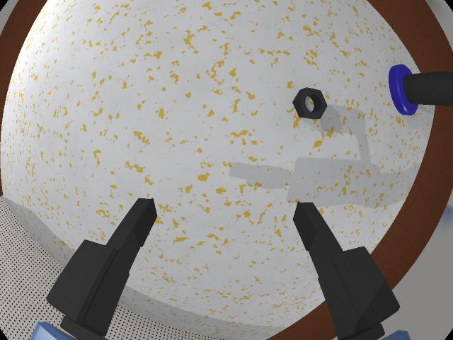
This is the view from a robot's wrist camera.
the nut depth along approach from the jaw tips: 9.9 centimeters
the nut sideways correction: 10.1 centimeters to the right
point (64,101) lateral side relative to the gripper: Left
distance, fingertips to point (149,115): 13.6 centimeters
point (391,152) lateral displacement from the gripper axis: 27.3 centimeters to the right
